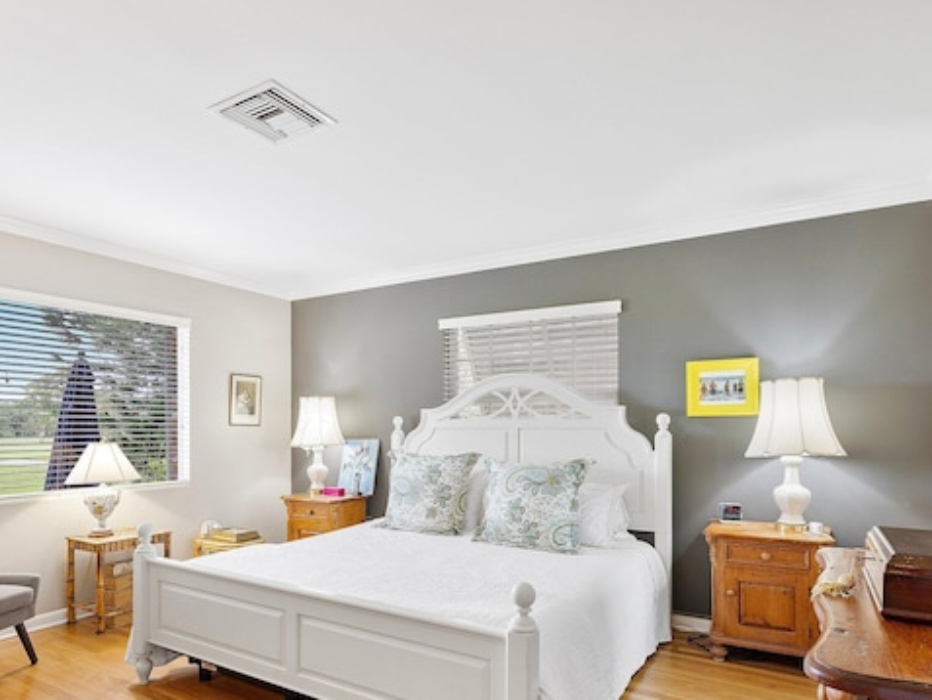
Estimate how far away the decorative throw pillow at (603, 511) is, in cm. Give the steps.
Edges: (602, 483), (602, 547)
Physical size ≈ 35.4 cm
Size in the image = 547 - 483 = 64 px
Focal length ≈ 610 px
Distance from the camera = focal length × physical size / size in the image = 610 × 35.4 / 64 = 337.4 cm
